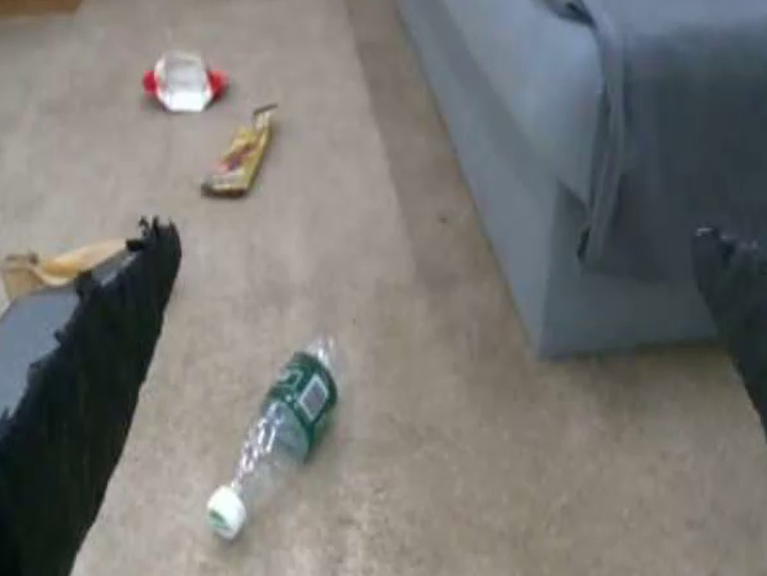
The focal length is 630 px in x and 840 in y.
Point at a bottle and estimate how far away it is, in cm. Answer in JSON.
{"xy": [279, 436], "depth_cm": 60.5}
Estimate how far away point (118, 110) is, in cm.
118.6
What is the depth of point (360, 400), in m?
0.698
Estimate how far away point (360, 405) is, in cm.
69.2
